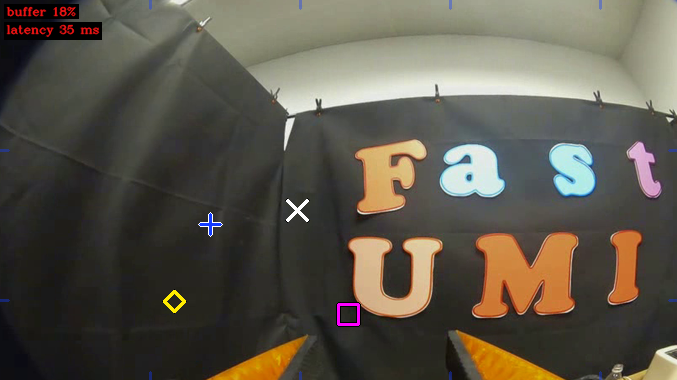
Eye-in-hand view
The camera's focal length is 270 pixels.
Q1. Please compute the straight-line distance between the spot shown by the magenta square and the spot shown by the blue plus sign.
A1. 24.0 inches

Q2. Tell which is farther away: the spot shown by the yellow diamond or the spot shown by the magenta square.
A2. The spot shown by the magenta square

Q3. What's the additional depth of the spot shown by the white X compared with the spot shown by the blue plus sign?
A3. 14.3 inches

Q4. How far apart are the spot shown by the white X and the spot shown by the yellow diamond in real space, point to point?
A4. 25.6 inches

